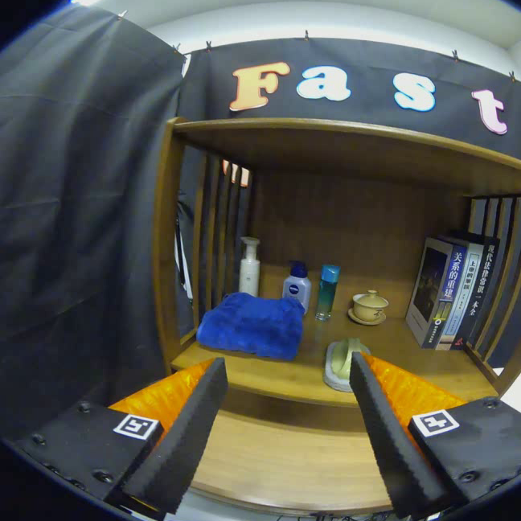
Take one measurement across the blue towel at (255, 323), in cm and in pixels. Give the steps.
Actual span ≈ 16.6 cm
Edges: (204, 316), (302, 331)
Span in the image = √((302 - 204)² + (331 - 316)²) = 99 px
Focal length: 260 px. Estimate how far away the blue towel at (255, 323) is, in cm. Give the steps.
Depth = focal length × actual span / span in the image = 260 × 16.6 / 99 = 43.6 cm
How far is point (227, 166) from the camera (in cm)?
47.3
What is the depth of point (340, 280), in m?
0.646
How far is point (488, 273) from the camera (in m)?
0.402
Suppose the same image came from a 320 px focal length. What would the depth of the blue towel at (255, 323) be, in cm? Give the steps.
Depth = focal length × actual span / span in the image = 320 × 16.6 / 99 = 53.7 cm
